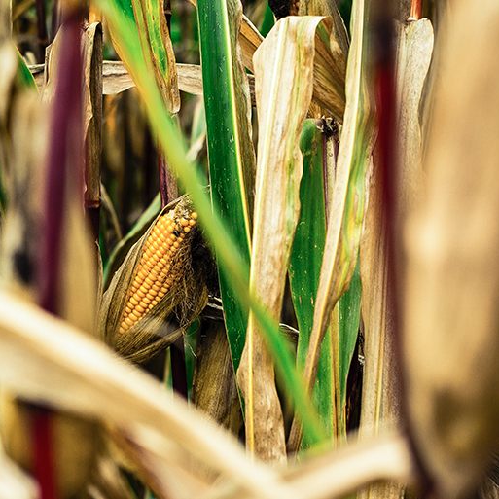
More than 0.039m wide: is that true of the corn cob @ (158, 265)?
yes

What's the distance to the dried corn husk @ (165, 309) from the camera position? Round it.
0.81m

